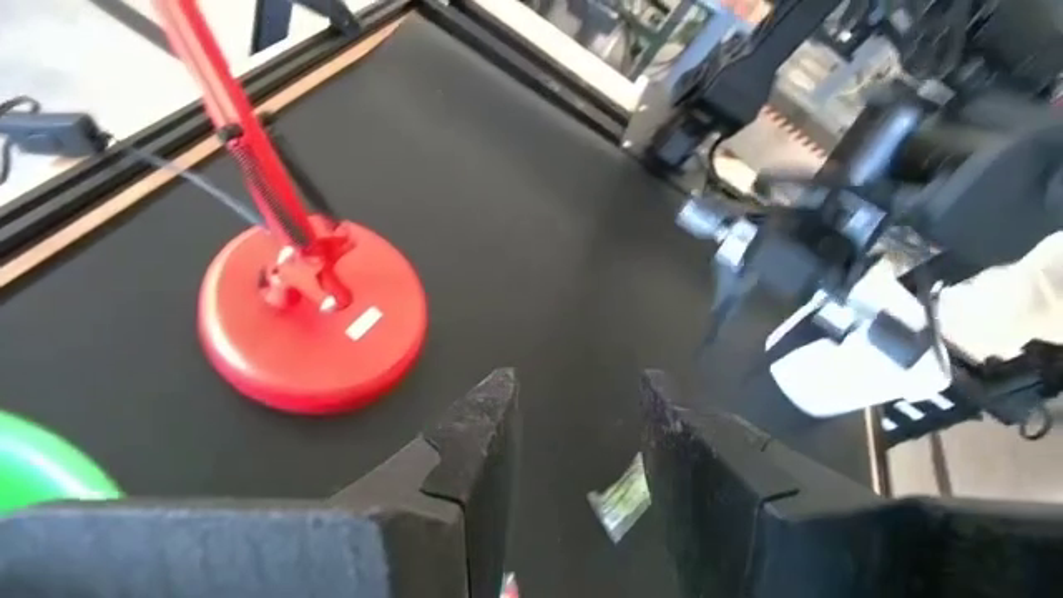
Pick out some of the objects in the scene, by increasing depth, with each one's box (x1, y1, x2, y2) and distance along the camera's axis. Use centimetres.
- green plastic bowl: [0, 412, 121, 515], 17.2 cm
- black power adapter: [0, 111, 110, 158], 34.9 cm
- red desk lamp: [154, 0, 427, 414], 35.2 cm

